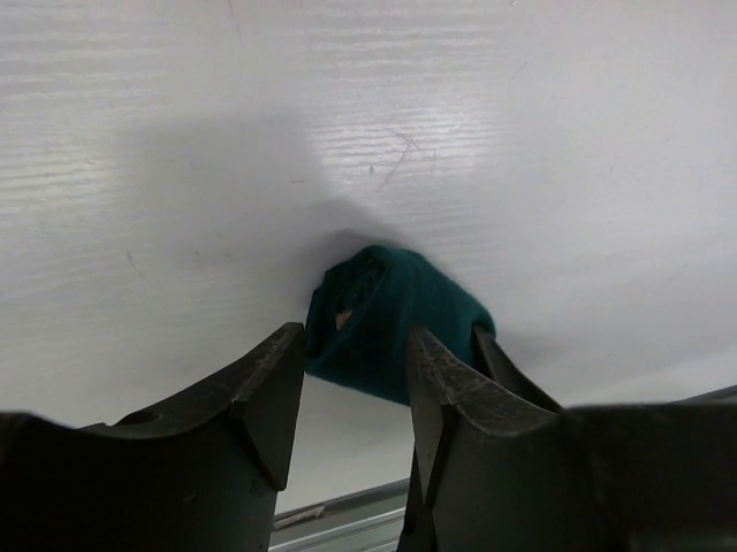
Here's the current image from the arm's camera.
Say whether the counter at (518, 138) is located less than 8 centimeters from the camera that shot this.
No.
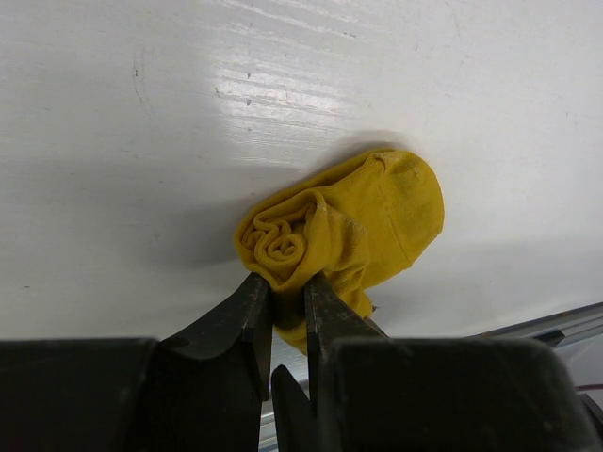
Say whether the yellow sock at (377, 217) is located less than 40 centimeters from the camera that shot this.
Yes.
